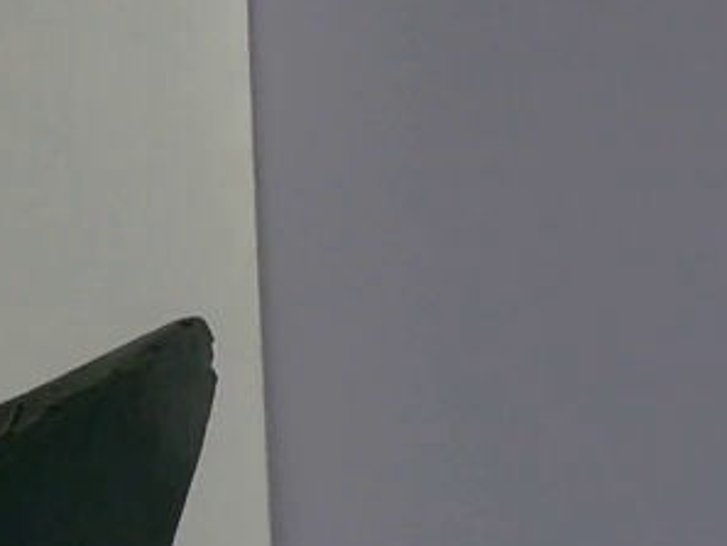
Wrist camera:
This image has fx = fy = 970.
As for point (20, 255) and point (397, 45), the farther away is point (397, 45).
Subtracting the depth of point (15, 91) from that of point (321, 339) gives 25.1 centimeters.
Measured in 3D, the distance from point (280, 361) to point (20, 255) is 30.0 centimeters.
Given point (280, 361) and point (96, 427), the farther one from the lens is point (280, 361).
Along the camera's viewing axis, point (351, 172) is 75.7 centimeters out.
